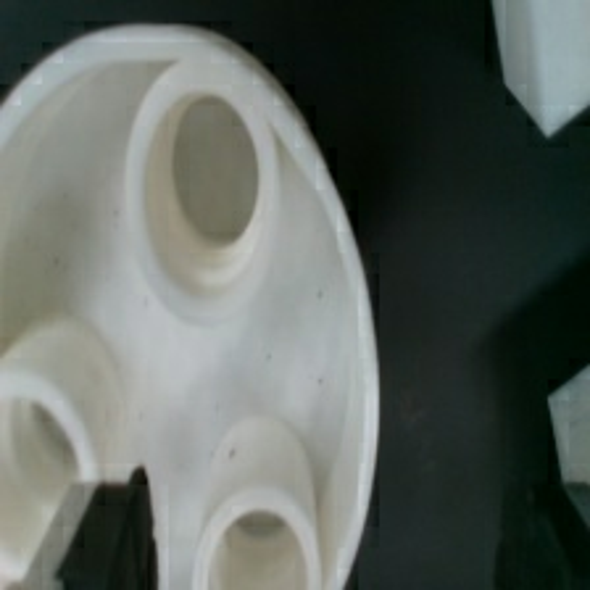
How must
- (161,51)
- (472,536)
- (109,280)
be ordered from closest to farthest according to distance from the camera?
(161,51) < (109,280) < (472,536)

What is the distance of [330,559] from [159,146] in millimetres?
74

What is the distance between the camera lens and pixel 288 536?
127 mm

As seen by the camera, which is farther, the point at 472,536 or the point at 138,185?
the point at 472,536

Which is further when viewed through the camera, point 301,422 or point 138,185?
point 301,422

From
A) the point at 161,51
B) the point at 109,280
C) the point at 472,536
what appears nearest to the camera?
the point at 161,51

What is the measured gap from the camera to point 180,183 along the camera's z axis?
117 mm

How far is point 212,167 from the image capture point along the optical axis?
0.383 ft

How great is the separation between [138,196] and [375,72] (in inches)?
2.54

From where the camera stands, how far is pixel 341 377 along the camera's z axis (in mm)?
120

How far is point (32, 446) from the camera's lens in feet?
0.384

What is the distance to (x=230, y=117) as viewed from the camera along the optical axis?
0.114 metres

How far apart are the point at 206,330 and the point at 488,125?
0.086 metres

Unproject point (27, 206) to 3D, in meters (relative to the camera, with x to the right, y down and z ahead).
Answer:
(-0.072, -0.012, 0.110)

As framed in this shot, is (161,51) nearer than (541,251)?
Yes

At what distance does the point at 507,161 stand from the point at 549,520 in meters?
0.067

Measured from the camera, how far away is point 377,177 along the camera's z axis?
0.120 meters

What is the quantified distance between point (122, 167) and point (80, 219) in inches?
0.56

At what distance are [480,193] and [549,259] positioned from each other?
0.025 metres

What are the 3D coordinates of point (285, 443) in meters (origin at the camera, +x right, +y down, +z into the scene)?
(-0.004, 0.024, 0.116)

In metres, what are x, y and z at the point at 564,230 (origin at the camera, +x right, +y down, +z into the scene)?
(0.079, -0.010, 0.125)

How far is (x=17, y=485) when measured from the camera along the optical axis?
11.2 centimetres

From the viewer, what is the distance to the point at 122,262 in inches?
4.46
